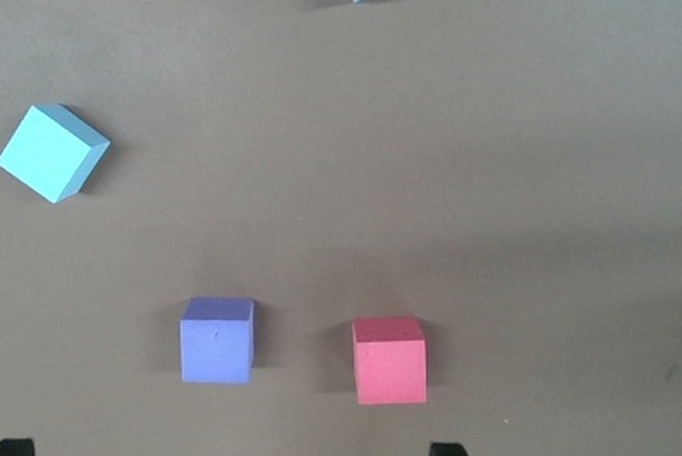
After img = np.fliplr(img), which side of the light blue block at [52, 152] is the purple cube at [217, 324] on, right or left? -> Left
Reading the photo row by row from the top, which of the purple cube at [217, 324] or the light blue block at [52, 152] would you reach first? -> The light blue block
If the aim is to nudge the light blue block at [52, 152] so it ends up further from the purple cube at [217, 324], should the gripper contact the light blue block at [52, 152] on its right or left side from the camera's perspective? -> Right
